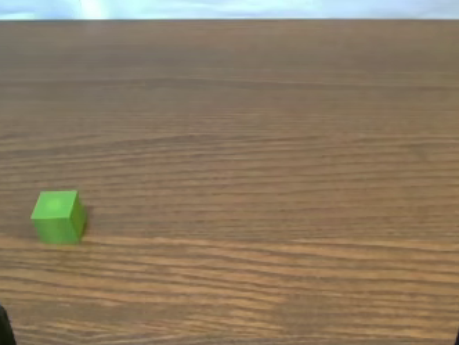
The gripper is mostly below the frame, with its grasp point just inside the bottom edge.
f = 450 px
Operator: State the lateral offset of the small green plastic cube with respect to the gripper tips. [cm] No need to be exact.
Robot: 12 left
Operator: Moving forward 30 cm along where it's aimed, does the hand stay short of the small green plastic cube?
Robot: no
